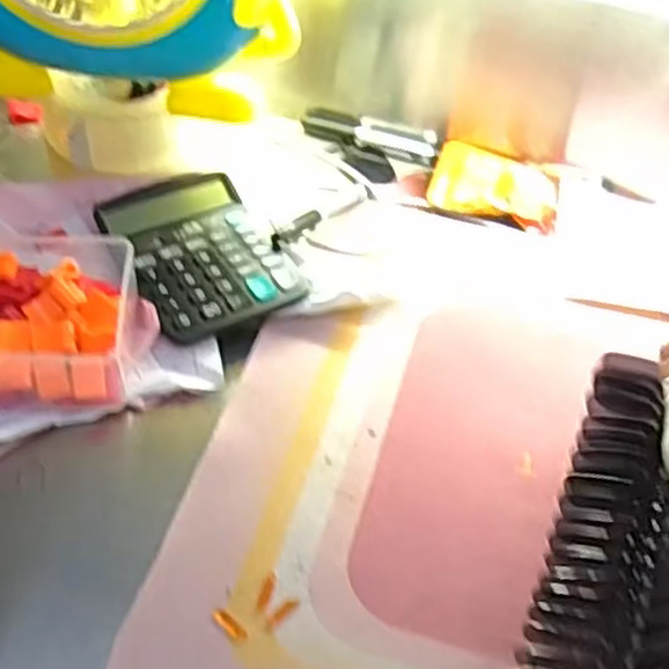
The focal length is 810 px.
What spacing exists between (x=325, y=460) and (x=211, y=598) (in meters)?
0.124

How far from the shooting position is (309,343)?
615mm

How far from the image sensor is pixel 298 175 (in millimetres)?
772

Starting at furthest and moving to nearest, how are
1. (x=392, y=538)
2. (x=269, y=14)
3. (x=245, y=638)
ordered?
1. (x=269, y=14)
2. (x=392, y=538)
3. (x=245, y=638)

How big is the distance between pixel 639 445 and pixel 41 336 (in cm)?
38.3

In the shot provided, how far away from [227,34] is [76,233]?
19.2 centimetres

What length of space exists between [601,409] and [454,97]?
422 millimetres

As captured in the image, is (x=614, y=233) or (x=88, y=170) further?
(x=614, y=233)

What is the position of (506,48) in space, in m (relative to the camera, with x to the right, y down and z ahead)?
(0.153, -0.251, 0.759)

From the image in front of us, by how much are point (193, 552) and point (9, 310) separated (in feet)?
0.694

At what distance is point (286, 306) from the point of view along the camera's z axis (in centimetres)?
62.1

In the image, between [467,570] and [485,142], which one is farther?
[485,142]

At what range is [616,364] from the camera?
0.515 m

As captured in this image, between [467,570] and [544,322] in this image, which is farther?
[544,322]

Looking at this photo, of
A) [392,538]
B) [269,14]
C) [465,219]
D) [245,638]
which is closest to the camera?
[245,638]

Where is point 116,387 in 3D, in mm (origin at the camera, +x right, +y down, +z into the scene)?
(-147, 36, 546)

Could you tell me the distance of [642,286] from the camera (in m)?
0.710

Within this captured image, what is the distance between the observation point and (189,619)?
0.452 m

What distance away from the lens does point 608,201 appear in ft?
2.548

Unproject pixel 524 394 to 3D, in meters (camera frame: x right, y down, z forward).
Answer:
(0.140, 0.045, 0.599)

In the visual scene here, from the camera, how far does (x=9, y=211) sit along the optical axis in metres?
0.654

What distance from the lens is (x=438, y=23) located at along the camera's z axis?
766 mm

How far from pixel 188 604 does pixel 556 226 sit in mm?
473
